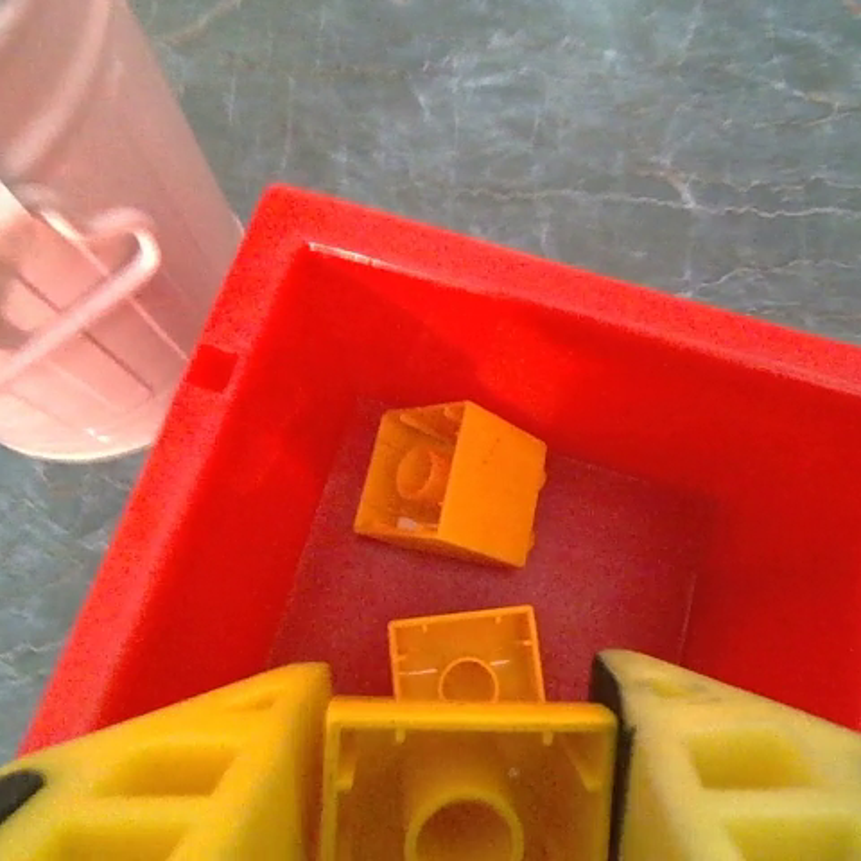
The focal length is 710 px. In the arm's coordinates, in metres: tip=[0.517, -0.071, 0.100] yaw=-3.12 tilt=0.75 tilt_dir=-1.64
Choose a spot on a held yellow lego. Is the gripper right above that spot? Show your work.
Held yellow lego: pixel (463, 797)
Spot straight below the gripper: (466, 693)
Error right in the picture ≈ -0.002 m
Error up in the picture ≈ -0.010 m
Picture right, in the arm's axes = (cos(yaw), sin(yaw)) = (cos(-3.12), sin(-3.12)) = (-1.000, -0.022)
Picture up, in the arm's axes = (-sin(yaw), cos(yaw)) = (0.022, -1.000)
Move = error right × picture right + error up × picture up = -0.002 × (-1.000, -0.022) + (-0.010) × (0.022, -1.000) = (0.002, 0.010) m
Target = tip + move = (0.517, -0.071) + (0.002, 0.010) = (0.519, -0.061) m
Length of the move = √(0.002² + 0.010²) = 0.010 m
Lined up (within 0.02 m)? 0.010 < 0.02, so yes
